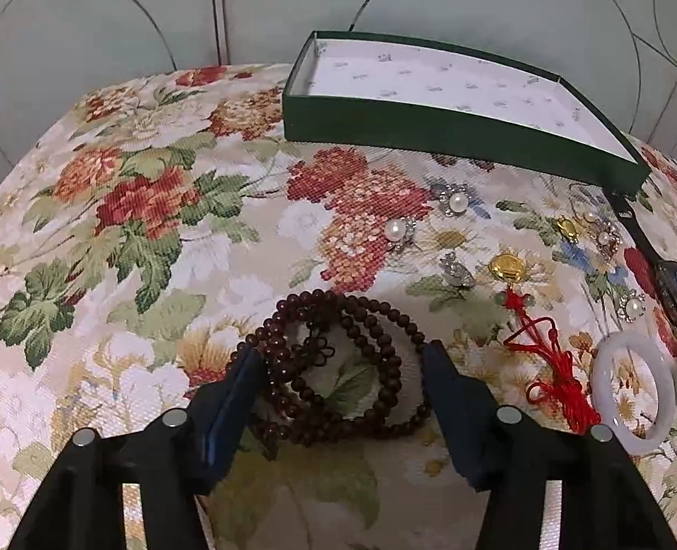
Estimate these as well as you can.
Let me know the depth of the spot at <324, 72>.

About 0.295 m

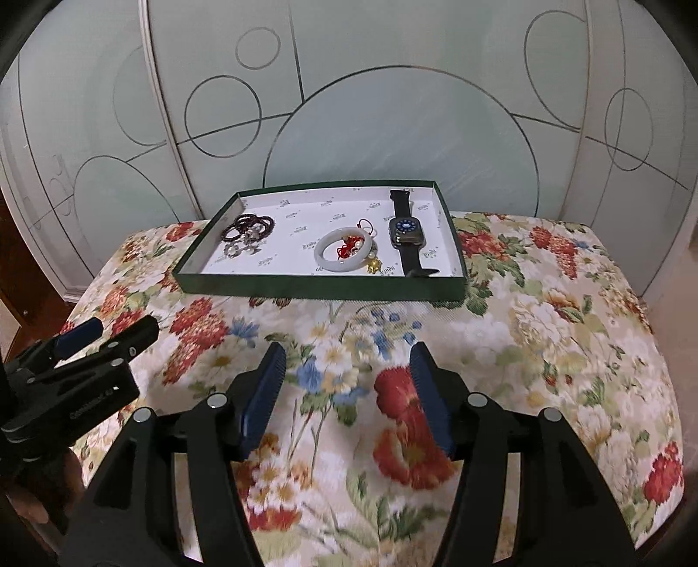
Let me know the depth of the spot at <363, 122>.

About 0.334 m

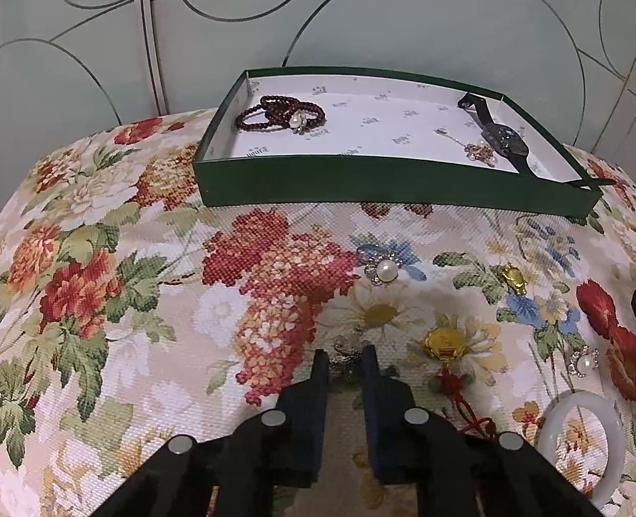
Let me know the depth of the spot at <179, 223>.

About 0.179 m

